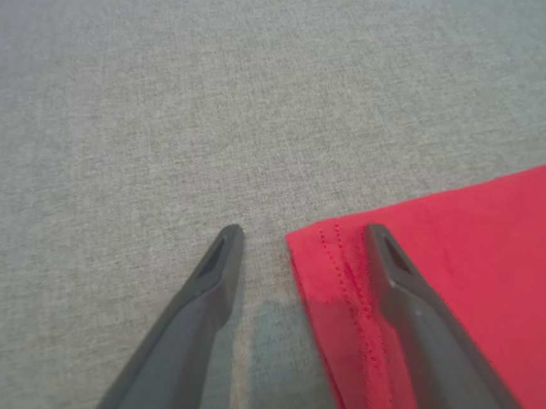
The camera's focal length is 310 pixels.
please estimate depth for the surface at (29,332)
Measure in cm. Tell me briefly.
From the viewpoint of this photo, the surface at (29,332) is 11.0 cm away.

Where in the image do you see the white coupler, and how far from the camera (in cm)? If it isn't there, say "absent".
absent

